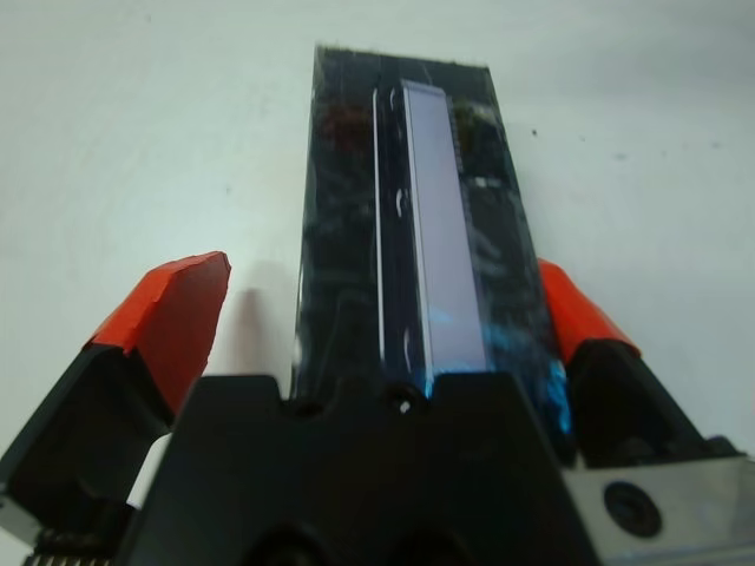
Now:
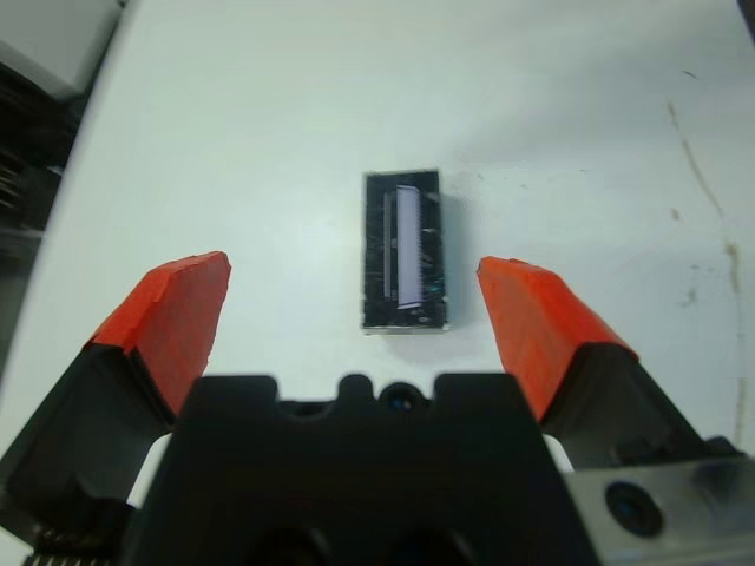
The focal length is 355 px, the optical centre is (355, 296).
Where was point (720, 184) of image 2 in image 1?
out of view
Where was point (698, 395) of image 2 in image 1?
out of view
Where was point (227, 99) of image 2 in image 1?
out of view
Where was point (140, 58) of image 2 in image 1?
out of view
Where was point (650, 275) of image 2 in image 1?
out of view
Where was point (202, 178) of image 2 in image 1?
out of view
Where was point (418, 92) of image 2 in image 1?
out of view
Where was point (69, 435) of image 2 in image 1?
on the gripper
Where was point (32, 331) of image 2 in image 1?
out of view
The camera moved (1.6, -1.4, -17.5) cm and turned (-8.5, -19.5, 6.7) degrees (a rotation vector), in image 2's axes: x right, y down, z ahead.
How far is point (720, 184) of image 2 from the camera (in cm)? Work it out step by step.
In image 1: out of view, so can't triangulate
Depth by eye ≈ 20.1 cm
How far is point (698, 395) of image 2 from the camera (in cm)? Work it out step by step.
In image 1: out of view, so can't triangulate
Depth by eye ≈ 18.6 cm
